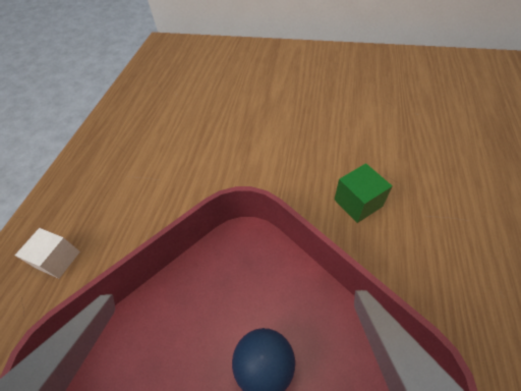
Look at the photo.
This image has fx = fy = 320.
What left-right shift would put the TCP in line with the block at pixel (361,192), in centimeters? right 9.9
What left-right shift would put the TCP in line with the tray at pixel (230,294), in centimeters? left 1.6
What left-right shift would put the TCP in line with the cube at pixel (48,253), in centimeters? left 17.0
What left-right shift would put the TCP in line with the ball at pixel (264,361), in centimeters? right 1.1
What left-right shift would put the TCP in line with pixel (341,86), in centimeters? right 11.8
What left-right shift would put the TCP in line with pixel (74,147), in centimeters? left 21.5
